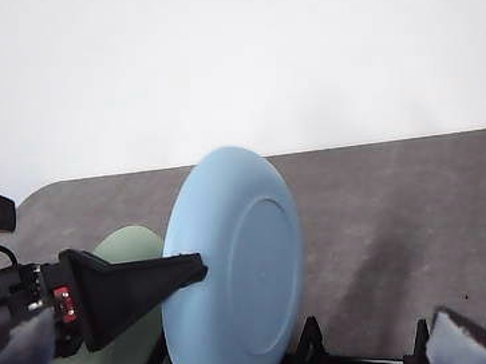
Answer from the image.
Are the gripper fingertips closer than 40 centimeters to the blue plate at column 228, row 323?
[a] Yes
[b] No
a
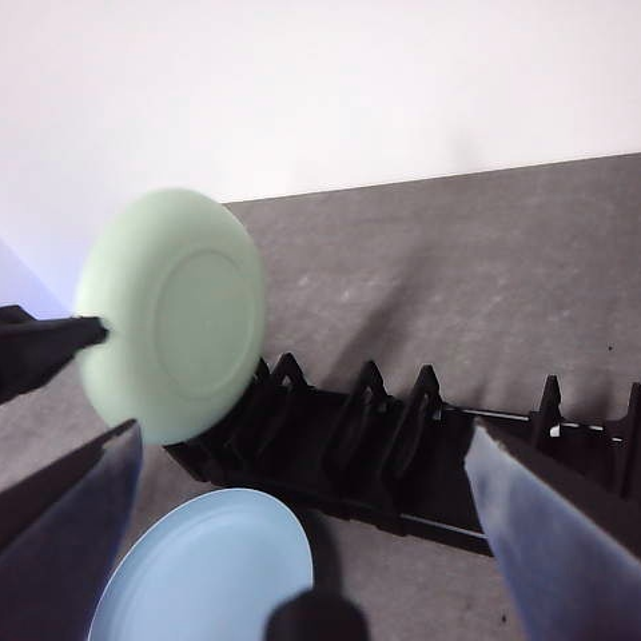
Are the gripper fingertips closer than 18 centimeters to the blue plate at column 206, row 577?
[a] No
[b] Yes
a
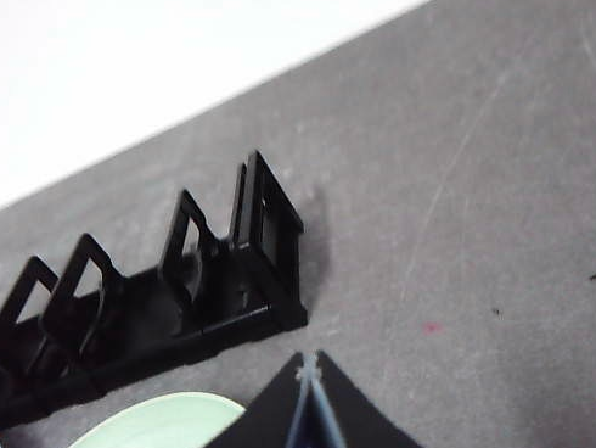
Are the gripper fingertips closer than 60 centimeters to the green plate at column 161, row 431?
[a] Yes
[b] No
a
